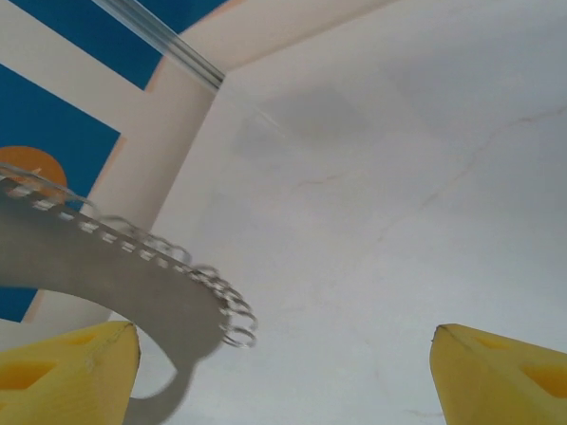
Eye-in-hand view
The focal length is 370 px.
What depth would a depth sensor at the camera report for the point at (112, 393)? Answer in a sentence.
The estimated depth of the point at (112, 393) from the camera is 8.2 cm.
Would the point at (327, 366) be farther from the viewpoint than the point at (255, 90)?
no
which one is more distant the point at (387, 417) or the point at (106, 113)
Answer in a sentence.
Of the point at (387, 417) and the point at (106, 113), the one with the larger depth is the point at (106, 113).
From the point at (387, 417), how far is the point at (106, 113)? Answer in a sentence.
The estimated distance from the point at (106, 113) to the point at (387, 417) is 74.5 cm.
